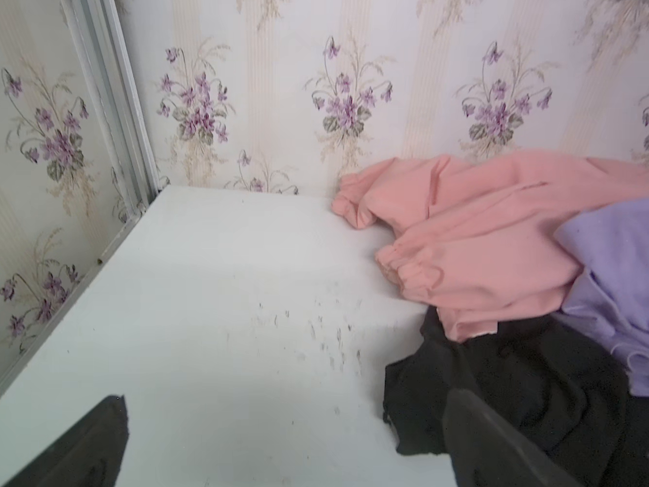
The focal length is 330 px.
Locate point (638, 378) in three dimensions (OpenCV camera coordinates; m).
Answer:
(0.239, 0.096, 0.286)

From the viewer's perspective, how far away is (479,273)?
1.053ft

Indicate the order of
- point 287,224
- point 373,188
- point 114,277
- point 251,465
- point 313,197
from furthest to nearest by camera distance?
point 313,197 > point 287,224 > point 373,188 > point 114,277 > point 251,465

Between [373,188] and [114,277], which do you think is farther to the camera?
[373,188]

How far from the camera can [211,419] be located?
0.257 metres

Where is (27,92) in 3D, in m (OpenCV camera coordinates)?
(-0.316, -0.150, 0.307)

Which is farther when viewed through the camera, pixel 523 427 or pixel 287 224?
pixel 287 224

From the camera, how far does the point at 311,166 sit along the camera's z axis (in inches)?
20.26

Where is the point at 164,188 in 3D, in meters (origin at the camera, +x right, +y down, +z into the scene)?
(-0.272, -0.088, 0.524)

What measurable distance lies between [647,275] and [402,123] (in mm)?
304

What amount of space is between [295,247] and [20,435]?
0.297 metres

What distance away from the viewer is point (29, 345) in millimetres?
341

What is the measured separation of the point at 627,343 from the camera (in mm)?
305

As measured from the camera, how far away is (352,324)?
1.104 feet

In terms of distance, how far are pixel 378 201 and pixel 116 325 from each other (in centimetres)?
31.8

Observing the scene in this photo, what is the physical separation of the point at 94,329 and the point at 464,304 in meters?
0.357

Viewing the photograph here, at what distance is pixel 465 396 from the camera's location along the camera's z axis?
0.095 m

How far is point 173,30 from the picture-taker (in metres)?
0.427

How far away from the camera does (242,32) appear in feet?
1.410

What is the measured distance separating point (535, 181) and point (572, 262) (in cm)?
9.9

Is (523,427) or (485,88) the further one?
(485,88)

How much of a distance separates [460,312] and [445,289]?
0.97 inches

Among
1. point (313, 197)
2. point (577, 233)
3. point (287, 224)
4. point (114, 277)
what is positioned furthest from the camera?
point (313, 197)
